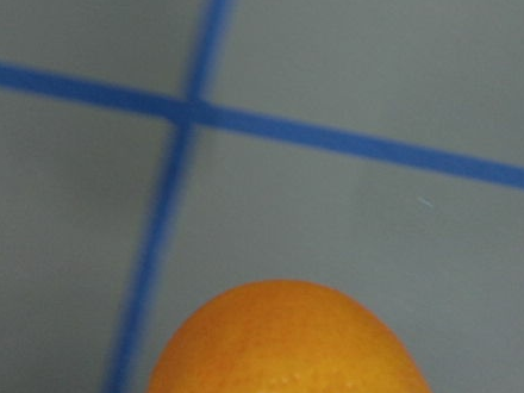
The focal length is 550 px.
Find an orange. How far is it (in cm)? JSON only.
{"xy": [274, 342], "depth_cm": 12.5}
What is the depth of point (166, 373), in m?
0.13
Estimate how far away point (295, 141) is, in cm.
23.7
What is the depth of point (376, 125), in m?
0.24
